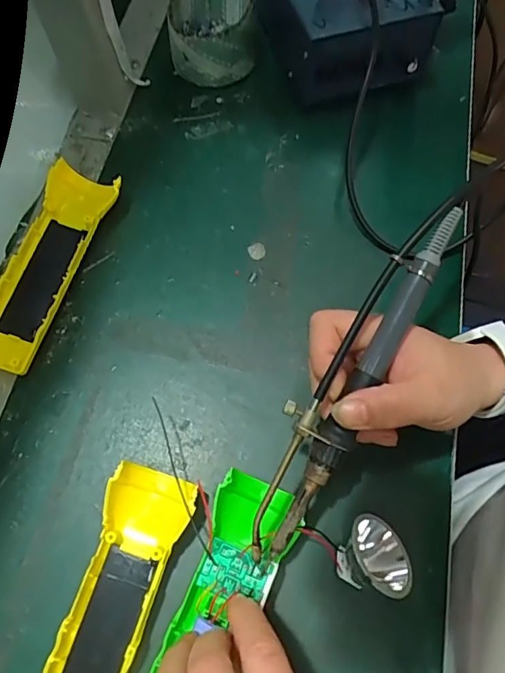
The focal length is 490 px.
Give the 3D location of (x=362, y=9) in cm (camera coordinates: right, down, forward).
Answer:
(8.4, -25.1, 36.8)

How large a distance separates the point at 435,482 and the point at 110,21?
41.5cm

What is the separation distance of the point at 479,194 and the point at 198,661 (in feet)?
2.225

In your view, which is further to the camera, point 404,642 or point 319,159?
point 319,159

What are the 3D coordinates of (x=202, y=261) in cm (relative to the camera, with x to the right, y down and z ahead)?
(-3.8, -5.7, 37.4)

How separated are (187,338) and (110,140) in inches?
7.72

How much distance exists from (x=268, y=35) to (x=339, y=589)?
459 mm

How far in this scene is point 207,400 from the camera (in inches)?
13.20

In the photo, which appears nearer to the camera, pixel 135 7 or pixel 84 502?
pixel 84 502

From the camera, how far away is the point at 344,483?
0.313 metres

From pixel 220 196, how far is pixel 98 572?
28.0cm

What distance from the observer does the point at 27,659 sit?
28.4cm

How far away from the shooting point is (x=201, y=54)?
412mm

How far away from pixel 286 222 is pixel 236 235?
0.136ft

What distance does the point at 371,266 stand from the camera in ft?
1.205

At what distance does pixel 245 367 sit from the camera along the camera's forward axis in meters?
0.343

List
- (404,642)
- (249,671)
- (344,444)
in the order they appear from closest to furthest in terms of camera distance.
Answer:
(249,671)
(344,444)
(404,642)

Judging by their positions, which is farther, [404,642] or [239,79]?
[239,79]

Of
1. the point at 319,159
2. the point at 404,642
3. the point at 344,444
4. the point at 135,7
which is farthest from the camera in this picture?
the point at 135,7

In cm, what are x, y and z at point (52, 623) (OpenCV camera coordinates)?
(-11.6, 16.6, 29.0)

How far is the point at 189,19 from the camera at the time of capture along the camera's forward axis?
44.8 centimetres

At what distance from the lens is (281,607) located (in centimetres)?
29.0

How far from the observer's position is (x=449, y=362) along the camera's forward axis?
0.889ft
